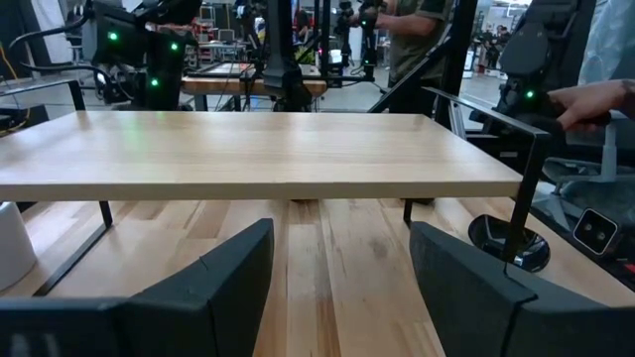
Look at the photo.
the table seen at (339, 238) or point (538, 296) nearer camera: point (538, 296)
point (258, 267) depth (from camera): 8.4 centimetres
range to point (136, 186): 21.2 centimetres
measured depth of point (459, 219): 45.4 centimetres
